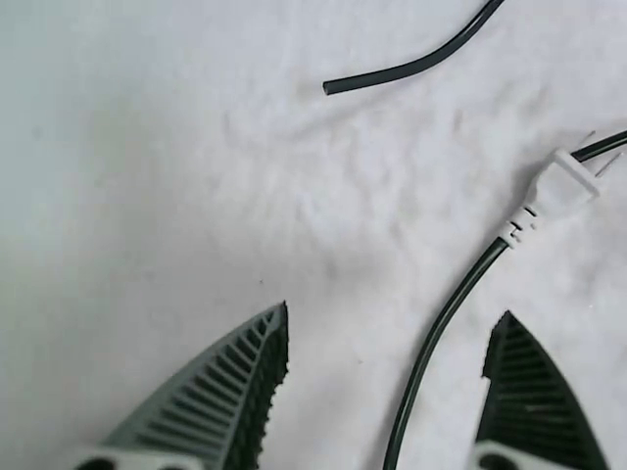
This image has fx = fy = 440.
Find out if the surface at 364,310 is farther than 10 inches from the camera
no
What's the extra depth of the surface at 59,163 beyond the surface at 291,413, in inches? Round it.
1 inch
I'd like the distance from the camera to the surface at 272,231. Give it in inches. Round it.
7 inches
What's the camera depth reading for the surface at 557,225, in inches? Round it.
7 inches
Estimate how far from the lens the surface at 441,160 is. Give it in inches. Round it.
7 inches
What's the depth to the surface at 423,94, in inches? Round it.
7 inches
